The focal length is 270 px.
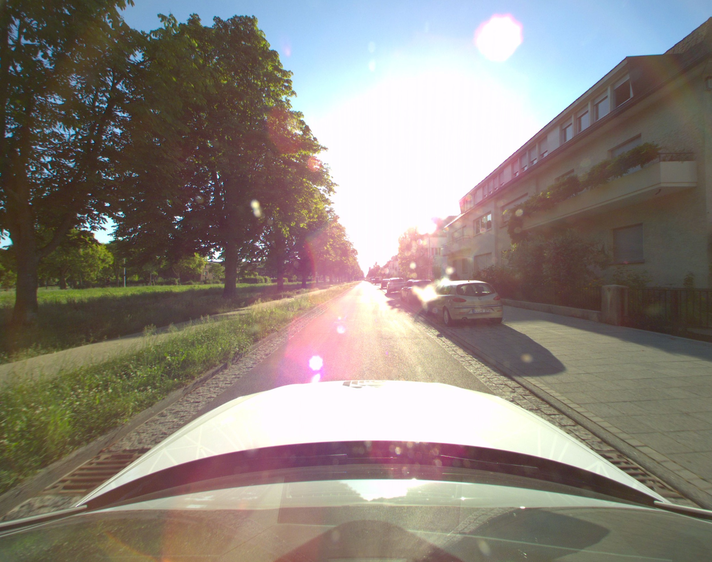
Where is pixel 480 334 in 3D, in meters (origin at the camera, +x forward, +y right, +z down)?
(6.78, 3.04, 1.39)

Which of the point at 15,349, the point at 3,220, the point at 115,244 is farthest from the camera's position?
the point at 115,244

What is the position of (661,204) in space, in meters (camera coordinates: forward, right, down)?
(8.74, 9.84, -2.42)

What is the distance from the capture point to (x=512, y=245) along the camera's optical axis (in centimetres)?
1493

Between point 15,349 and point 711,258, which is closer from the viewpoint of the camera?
point 15,349

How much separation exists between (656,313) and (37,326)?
1591cm

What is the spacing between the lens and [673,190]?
8.29 metres

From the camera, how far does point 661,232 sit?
343 inches

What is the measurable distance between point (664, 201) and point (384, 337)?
10216mm

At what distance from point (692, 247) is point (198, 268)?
80.5m

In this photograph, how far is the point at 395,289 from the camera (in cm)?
2643

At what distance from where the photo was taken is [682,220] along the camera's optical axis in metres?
8.15

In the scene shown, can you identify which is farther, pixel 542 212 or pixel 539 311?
pixel 542 212

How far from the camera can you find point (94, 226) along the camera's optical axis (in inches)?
374

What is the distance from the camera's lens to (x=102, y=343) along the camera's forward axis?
231 inches

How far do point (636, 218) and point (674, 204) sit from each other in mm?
1179

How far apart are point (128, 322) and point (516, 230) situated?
1743 cm

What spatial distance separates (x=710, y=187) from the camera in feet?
25.0

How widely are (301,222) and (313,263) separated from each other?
2299cm

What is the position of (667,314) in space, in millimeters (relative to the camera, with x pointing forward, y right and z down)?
(7165, 8238, 928)

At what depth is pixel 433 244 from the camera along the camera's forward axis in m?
40.2

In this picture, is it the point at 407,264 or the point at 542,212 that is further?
the point at 407,264

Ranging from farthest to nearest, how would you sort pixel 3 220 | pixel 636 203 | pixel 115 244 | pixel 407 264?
pixel 407 264 → pixel 115 244 → pixel 636 203 → pixel 3 220
